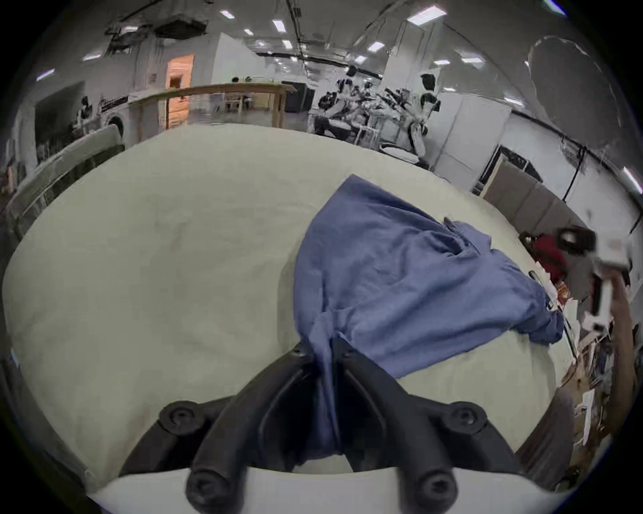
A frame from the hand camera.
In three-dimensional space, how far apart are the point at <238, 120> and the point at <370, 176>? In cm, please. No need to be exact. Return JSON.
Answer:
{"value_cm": 519}
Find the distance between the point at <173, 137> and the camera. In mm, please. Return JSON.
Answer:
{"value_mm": 535}
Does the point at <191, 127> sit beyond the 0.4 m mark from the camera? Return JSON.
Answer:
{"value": true}
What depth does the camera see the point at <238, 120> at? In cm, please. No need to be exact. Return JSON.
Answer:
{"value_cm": 376}
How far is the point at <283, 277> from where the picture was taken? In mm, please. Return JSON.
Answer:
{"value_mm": 174}
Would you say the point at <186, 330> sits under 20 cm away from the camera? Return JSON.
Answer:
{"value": true}
